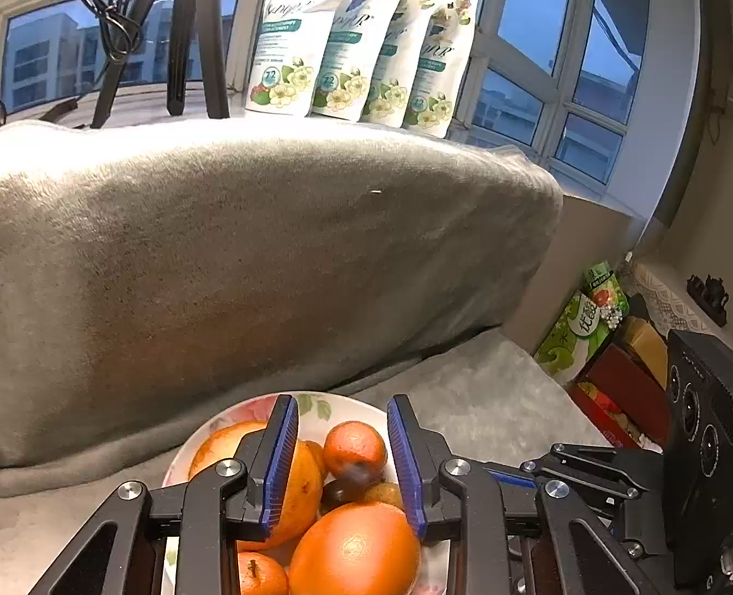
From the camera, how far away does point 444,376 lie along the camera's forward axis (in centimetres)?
30.4

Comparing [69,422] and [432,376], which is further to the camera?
[432,376]

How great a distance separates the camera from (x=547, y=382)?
326 mm

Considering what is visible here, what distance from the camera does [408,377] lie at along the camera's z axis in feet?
0.97

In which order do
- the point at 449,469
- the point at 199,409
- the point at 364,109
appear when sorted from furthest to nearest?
the point at 364,109 → the point at 199,409 → the point at 449,469

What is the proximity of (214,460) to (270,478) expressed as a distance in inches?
3.33

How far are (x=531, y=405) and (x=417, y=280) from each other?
0.602ft

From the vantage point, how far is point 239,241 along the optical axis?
0.14 metres

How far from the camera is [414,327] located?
27.8cm

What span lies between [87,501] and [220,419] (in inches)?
4.70

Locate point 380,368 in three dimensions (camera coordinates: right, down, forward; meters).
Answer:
(0.012, 0.063, 0.295)

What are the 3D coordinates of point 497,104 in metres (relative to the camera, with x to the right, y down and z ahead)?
(0.608, -0.881, 1.261)

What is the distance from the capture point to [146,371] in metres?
0.14

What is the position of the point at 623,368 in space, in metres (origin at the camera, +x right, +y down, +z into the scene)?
(0.557, 0.140, 0.552)

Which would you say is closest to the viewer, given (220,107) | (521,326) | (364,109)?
(220,107)

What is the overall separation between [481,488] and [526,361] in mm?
320

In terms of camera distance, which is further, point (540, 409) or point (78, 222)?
point (540, 409)

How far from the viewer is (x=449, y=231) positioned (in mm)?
234

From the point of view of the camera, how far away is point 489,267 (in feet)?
0.97

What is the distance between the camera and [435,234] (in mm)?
228

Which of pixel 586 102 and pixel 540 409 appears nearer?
pixel 540 409

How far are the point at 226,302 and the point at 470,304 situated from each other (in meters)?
0.23

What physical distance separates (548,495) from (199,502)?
85 mm
